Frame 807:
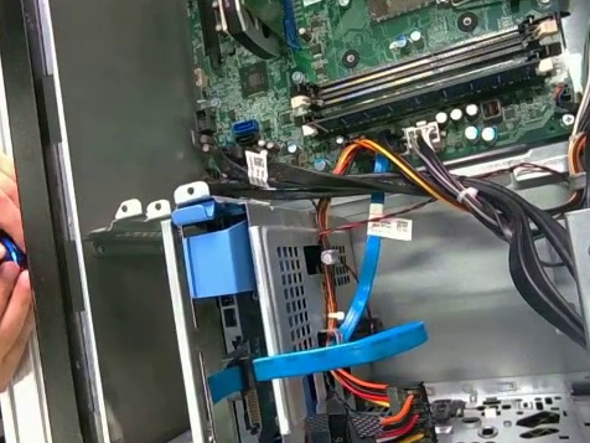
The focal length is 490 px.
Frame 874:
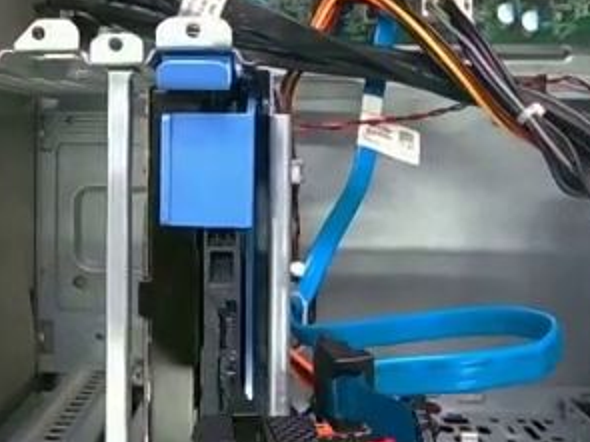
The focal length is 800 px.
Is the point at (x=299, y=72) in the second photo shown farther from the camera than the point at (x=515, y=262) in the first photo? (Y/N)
Y
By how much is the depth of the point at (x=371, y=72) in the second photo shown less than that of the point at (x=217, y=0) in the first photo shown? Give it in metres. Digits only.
0.099
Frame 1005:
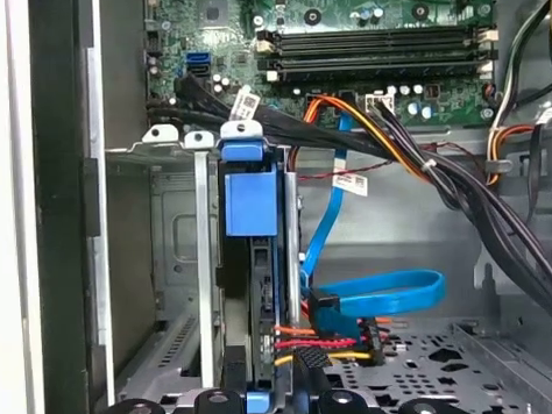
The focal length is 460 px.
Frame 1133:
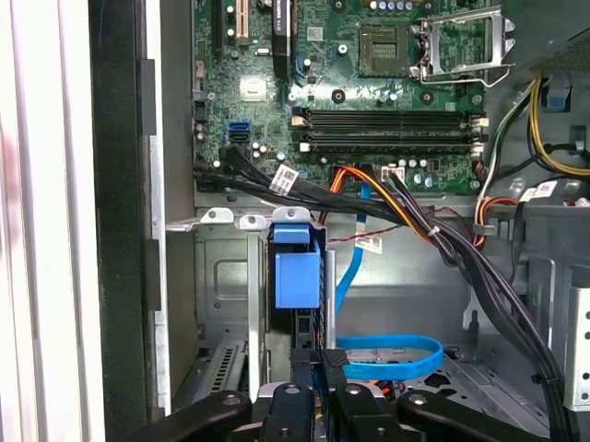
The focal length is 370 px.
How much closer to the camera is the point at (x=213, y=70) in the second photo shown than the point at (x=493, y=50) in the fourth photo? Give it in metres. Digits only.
0.111
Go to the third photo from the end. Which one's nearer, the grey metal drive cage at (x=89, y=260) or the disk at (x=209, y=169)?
disk
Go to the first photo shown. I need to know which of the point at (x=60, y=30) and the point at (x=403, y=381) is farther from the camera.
point at (x=403, y=381)
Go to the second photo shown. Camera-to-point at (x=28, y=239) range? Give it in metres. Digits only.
0.322
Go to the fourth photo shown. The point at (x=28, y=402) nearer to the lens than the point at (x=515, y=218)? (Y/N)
N
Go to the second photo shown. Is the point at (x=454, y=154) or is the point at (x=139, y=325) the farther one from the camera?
point at (x=454, y=154)
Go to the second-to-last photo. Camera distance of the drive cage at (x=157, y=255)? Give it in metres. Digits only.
0.348
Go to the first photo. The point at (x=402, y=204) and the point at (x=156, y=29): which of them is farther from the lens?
point at (x=156, y=29)
